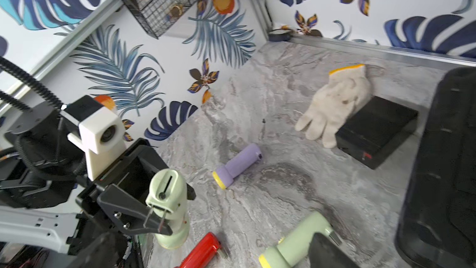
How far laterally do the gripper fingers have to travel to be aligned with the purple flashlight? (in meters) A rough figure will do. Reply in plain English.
From here, 0.03 m to the right.

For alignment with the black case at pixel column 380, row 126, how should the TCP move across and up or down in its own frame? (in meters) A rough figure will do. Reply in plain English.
It's 0.27 m to the right and 0.06 m down in the gripper's frame.

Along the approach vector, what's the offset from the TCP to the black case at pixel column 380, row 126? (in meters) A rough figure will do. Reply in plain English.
About 0.25 m.

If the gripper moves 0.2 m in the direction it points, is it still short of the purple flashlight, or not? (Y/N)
Y

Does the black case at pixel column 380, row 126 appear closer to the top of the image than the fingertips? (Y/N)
Y.

